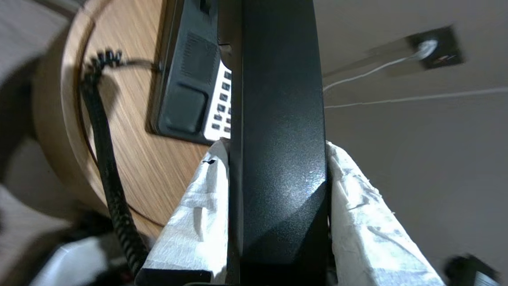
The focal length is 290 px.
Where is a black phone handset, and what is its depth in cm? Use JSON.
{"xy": [279, 133], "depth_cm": 10.0}
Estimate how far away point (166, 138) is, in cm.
38.9
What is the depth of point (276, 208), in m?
0.095
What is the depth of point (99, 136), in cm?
28.4
